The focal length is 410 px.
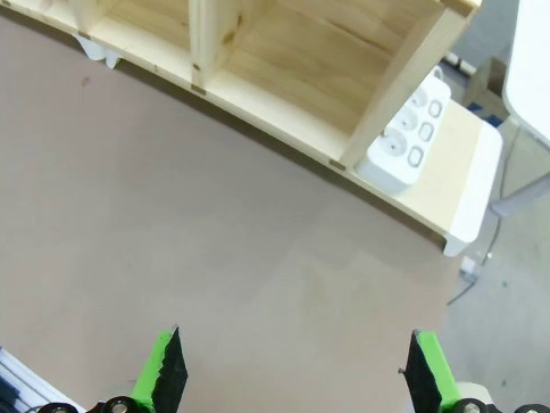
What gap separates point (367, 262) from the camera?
51.2 cm

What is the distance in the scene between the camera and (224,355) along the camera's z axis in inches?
17.72

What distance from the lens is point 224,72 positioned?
1.586 ft

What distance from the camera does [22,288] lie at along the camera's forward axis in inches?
17.06

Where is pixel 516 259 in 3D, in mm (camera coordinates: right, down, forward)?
(1053, 223, 1571)

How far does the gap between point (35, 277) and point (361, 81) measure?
0.480 m

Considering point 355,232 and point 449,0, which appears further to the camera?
point 355,232

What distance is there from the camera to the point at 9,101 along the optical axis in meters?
0.506

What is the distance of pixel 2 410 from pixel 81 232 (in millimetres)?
344

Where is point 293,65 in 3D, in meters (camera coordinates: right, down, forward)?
(0.024, -0.180, 0.504)

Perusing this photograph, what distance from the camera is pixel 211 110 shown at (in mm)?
546

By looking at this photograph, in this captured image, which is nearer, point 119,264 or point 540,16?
point 119,264

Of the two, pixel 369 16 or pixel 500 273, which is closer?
pixel 369 16

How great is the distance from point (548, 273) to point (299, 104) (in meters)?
1.699

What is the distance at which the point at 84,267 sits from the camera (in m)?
0.455

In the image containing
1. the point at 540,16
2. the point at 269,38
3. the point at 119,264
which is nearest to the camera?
the point at 119,264

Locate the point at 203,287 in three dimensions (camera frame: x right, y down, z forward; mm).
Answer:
(-84, 94, 472)

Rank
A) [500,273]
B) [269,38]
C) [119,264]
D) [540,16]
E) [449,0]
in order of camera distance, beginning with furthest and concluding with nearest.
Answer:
[500,273] → [540,16] → [269,38] → [119,264] → [449,0]

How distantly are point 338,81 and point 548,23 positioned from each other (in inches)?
28.93

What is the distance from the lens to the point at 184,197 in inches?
19.78

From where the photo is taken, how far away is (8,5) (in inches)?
19.42

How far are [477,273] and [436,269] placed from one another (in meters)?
1.140

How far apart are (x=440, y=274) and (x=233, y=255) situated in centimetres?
27.9
